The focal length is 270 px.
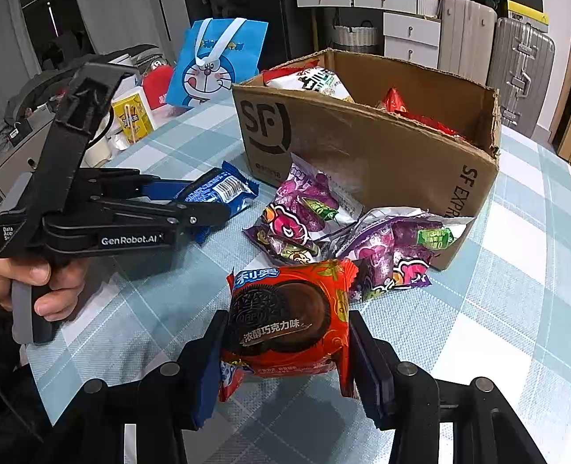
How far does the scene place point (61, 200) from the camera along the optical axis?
0.132 meters

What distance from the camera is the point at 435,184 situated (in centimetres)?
15.7

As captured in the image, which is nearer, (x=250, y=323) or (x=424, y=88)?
(x=250, y=323)

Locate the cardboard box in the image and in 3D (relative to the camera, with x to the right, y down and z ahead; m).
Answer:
(368, 153), at (0.057, -0.056, 0.179)

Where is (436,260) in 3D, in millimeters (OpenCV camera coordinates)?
(124, 22, 199)

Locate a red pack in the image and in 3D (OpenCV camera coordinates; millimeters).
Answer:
[288, 321], at (1, 33, 98)

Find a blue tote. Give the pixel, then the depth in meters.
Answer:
(215, 64), 0.601 meters

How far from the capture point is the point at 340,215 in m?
0.173

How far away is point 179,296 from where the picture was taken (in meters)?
0.216

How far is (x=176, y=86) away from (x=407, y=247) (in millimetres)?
764

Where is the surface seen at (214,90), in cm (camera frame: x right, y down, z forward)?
(-19.1, -38.6, 64.6)

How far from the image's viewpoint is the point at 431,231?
15.5 centimetres

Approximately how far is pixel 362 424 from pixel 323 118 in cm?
21.1

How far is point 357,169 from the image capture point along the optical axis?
0.196 metres

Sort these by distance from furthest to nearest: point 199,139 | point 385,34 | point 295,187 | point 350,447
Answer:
point 385,34, point 199,139, point 295,187, point 350,447

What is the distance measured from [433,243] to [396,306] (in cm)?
6.0

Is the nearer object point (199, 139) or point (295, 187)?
point (295, 187)

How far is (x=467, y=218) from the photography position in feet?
0.499

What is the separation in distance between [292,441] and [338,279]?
0.383 feet

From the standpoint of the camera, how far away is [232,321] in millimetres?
103
